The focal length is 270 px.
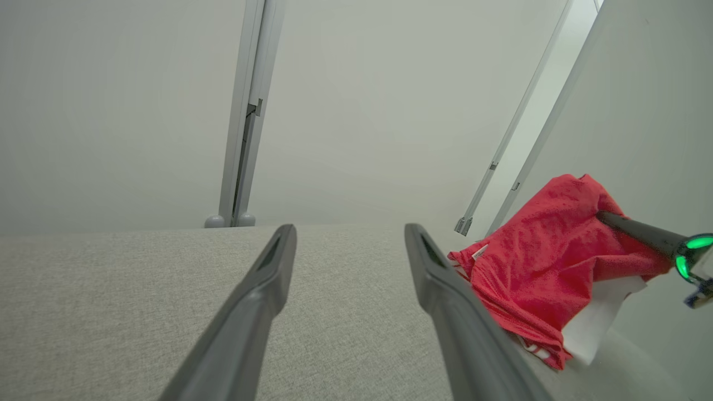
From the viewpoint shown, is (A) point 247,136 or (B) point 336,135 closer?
(A) point 247,136

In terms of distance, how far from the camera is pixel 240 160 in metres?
0.583

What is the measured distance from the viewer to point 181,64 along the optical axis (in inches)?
17.32

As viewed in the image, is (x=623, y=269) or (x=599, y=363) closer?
(x=623, y=269)

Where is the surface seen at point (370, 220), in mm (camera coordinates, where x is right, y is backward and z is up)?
(46, -895, -22)

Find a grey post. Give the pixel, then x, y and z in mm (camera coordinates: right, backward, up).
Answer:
(245,139), at (-231, -569, 155)

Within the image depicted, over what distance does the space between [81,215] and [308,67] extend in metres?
0.495

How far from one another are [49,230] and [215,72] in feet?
1.246

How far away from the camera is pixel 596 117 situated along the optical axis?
34.34 inches

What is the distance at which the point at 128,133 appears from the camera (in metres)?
0.438

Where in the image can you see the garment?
(535,261)

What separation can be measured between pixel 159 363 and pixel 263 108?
1.664ft

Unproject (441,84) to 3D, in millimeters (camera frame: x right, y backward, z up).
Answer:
(249, -798, 379)

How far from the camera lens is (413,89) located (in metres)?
0.748

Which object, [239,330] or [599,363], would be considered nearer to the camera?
[239,330]

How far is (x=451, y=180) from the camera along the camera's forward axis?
105.5cm

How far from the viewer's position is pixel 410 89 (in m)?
0.742

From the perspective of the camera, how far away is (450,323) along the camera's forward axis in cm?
6.7

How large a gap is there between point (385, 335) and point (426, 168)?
2.559 ft
